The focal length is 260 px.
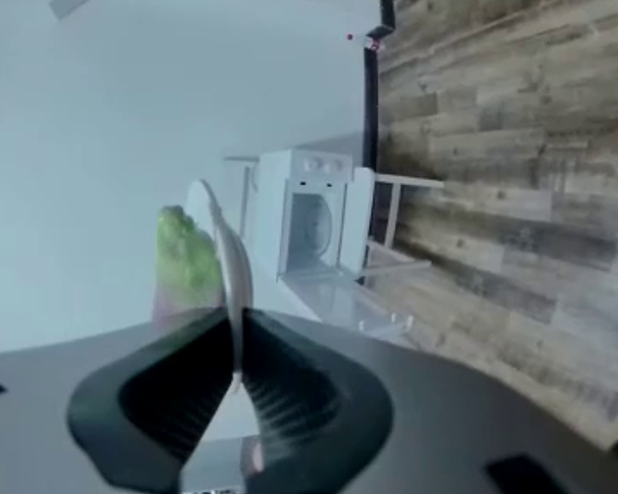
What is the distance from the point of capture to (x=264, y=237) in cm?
97.7

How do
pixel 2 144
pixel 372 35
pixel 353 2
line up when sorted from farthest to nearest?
pixel 372 35, pixel 353 2, pixel 2 144

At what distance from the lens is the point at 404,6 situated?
3.169ft

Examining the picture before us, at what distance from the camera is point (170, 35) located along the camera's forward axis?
2.377ft

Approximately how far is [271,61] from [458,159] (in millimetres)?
891

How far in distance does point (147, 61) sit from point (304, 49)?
0.73m

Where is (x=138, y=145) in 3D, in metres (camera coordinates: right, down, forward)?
(-0.653, -0.370, 0.812)

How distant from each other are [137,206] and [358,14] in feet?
4.41

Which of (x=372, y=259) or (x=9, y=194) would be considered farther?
(x=372, y=259)

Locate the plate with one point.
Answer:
[230,249]

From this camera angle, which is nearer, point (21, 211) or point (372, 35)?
point (21, 211)

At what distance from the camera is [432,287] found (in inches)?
45.16

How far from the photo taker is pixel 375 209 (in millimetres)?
1393

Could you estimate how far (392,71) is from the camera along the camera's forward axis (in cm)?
115.7

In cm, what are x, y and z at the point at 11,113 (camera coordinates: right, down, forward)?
(-117.1, -45.7, 51.4)

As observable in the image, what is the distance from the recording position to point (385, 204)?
1.32m

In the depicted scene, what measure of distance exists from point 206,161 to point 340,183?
0.54m

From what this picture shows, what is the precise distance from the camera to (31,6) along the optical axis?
338 mm
